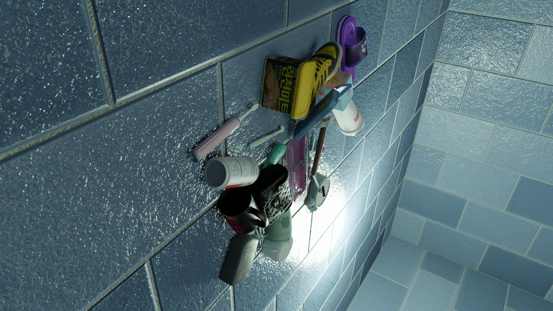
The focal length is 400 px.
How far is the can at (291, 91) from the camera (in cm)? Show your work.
Opposite edges: (293, 58), (293, 118)
Real size across the line of sight ≈ 14.2 cm
Size in the image = 118 − 58 = 60 px
Distance from the camera = focal length × real size / size in the image = 400 × 14.2 / 60 = 94.7 cm
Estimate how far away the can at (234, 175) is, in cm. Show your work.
Opposite edges: (203, 173), (259, 172)
Real size across the line of sight ≈ 12.5 cm
Size in the image = √((259 − 203)² + (173 − 172)²) = 56 px
Distance from the camera = focal length × real size / size in the image = 400 × 12.5 / 56 = 89.3 cm
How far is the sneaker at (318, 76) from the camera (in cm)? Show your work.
Opposite edges: (338, 43), (290, 115)
Real size across the line of sight ≈ 22.5 cm
Size in the image = √((338 − 290)² + (115 − 43)²) = 87 px
Distance from the camera = focal length × real size / size in the image = 400 × 22.5 / 87 = 103.4 cm
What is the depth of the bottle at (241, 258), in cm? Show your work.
Opposite edges: (246, 233), (230, 285)
Real size across the line of sight ≈ 14.8 cm
Size in the image = √((246 − 230)² + (285 − 233)²) = 54 px
Distance from the camera = focal length × real size / size in the image = 400 × 14.8 / 54 = 109.6 cm
